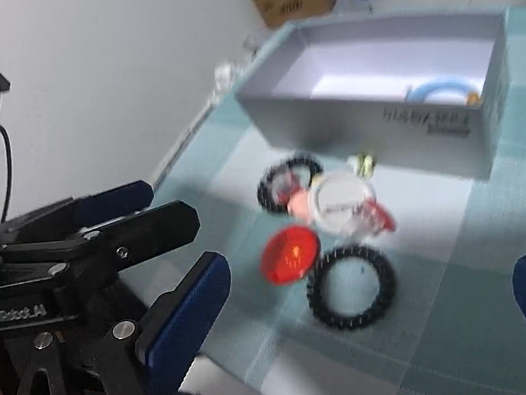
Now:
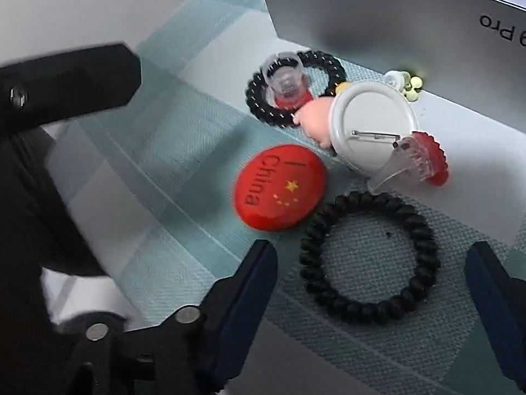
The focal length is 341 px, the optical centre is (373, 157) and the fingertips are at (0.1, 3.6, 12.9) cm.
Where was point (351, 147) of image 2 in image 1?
[326, 219]
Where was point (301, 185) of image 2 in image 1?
[302, 250]
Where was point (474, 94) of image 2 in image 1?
[409, 157]
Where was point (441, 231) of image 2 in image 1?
[396, 260]
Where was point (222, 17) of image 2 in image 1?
[229, 139]
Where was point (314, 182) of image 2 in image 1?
[310, 246]
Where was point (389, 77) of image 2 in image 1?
[348, 162]
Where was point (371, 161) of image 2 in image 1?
[340, 225]
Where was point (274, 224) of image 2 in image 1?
[288, 279]
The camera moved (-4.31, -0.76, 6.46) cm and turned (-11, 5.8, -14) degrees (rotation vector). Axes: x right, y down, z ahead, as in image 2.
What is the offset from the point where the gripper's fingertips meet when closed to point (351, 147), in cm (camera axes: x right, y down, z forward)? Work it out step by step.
Same point in image 1: (326, 219)
Lens distortion: small
With the camera's turn undone = (326, 219) rotated by (11, -5.8, 14) degrees = (285, 137)
Parallax in x = 285 - 351 = -66 px
Pixels from centre = 285 - 373 = -88 px
Depth = (focal length * move right - pixels from centre * move ahead) / parallax = (341 * (-4.31) - (-88) * 6.46) / (-66) = (-1469.71 - (-568.48)) / (-66) = -901.23 / (-66) = 13.7 cm
Right of the camera = (x - centre x) * depth / focal length = (351 - 373) * 13.7 / 341 = -0.9 cm
Down from the camera = (y - centre y) * depth / focal length = (147 - 157) * 13.7 / 341 = -0.4 cm
Offset = (right, down, depth) - fingertips = (-0.9, -0.4, 13.7) - (0.1, 3.6, 12.9) = (-1.0, -4.0, 0.8) cm
Would closing now pinch that exact spot? no
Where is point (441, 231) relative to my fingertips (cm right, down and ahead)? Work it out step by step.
Same point in image 1: (396, 260)
Lens distortion: small
With the camera's turn undone = (396, 260) rotated by (11, -5.8, 14) degrees = (345, 191)
Parallax in x = 345 - 441 = -96 px
Pixels from centre = 345 - 373 = -28 px
Depth = (focal length * move right - pixels from centre * move ahead) / parallax = (341 * (-4.31) - (-28) * 6.46) / (-96) = (-1469.71 - (-180.88)) / (-96) = -1288.83 / (-96) = 13.4 cm
Right of the camera: about 2.8 cm
Down from the camera: about 3.0 cm
Offset = (right, down, depth) - fingertips = (2.8, 3.0, 13.4) - (0.1, 3.6, 12.9) = (2.7, -0.6, 0.5) cm
Would closing now pinch that exact spot? maybe
